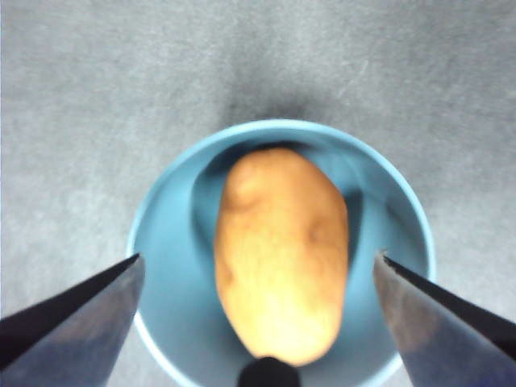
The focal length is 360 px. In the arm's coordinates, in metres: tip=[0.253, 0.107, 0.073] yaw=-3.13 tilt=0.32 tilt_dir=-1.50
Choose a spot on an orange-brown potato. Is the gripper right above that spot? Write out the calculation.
Orange-brown potato: at (280, 253)
Where the gripper would land: (264, 261)
Offset right in the picture ≈ 0.006 m
Offset up in the picture ≈ 0.003 m
Picture right, in the arm's axes = (cos(yaw), sin(yaw)) = (cos(-3.13), sin(-3.13)) = (-1.000, -0.012)
Picture up, in the arm's axes = (-sin(yaw), cos(yaw)) = (0.012, -1.000)
Move = offset right · picture right + offset up · picture up = 0.006 · (-1.000, -0.012) + 0.003 · (0.012, -1.000) = (-0.006, -0.003) m
Target = tip + move = (0.253, 0.107) + (-0.006, -0.003) = (0.247, 0.104) m
Length of the move = √((-0.006)² + (-0.003)²) = 0.007 m
Lined up (within 0.02 m)? 0.007 < 0.02, so yes
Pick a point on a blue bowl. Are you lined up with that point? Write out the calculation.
Blue bowl: at (165, 265)
Where the gripper would land: (264, 261)
Offset right in the picture ≈ -0.044 m
Offset up in the picture ≈ -0.009 m
Picture right, in the arm's axes = (cos(yaw), sin(yaw)) = (cos(-3.13), sin(-3.13)) = (-1.000, -0.012)
Picture up, in the arm's axes = (-sin(yaw), cos(yaw)) = (0.012, -1.000)
Move = offset right · picture right + offset up · picture up = -0.044 · (-1.000, -0.012) + (-0.009) · (0.012, -1.000) = (0.044, 0.010) m
Target = tip + move = (0.253, 0.107) + (0.044, 0.010) = (0.297, 0.117) m
Length of the move = √(0.044² + 0.010²) = 0.045 m
Lined up (within 0.02 m)? 0.045 ≥ 0.02, so no
